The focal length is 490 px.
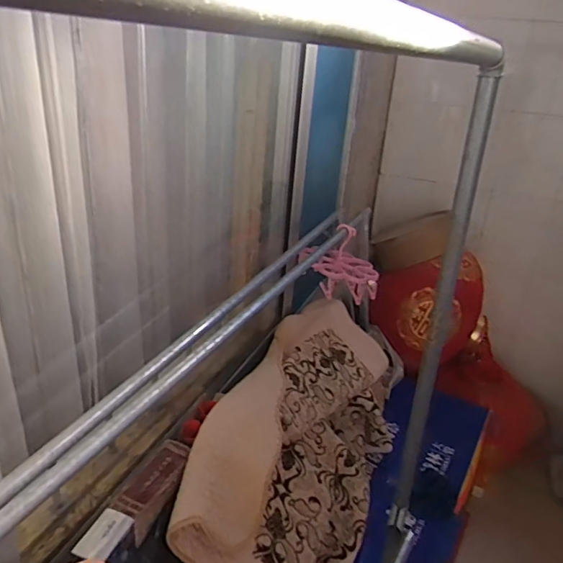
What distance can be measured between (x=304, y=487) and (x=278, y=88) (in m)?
0.959

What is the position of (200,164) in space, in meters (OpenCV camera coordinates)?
(-0.216, -0.313, 1.301)

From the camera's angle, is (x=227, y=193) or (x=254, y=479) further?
(x=227, y=193)

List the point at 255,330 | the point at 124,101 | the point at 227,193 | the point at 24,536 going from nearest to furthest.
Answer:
the point at 24,536 → the point at 124,101 → the point at 227,193 → the point at 255,330

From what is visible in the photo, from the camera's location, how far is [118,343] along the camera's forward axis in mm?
1256

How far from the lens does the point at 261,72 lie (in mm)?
1206

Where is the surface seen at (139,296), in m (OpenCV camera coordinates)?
(-0.366, 0.038, 1.254)

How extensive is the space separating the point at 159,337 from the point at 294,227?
1.592 ft

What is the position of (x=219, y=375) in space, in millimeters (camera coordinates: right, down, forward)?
(-151, 228, 1181)

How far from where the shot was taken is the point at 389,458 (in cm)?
147.2

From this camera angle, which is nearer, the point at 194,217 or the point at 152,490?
the point at 152,490

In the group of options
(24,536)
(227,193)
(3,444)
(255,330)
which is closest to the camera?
(24,536)

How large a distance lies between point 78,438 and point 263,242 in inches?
32.48

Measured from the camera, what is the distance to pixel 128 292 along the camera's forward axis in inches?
48.51

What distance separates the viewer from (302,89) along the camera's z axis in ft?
3.870

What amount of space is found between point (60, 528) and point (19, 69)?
0.788 metres

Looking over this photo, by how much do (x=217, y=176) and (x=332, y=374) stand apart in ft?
2.058

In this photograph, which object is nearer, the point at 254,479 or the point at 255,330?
the point at 254,479

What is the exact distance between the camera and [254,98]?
4.076 ft

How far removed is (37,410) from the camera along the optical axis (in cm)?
101.5

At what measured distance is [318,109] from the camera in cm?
141.7

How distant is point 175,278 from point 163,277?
0.111ft

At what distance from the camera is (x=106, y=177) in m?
1.112
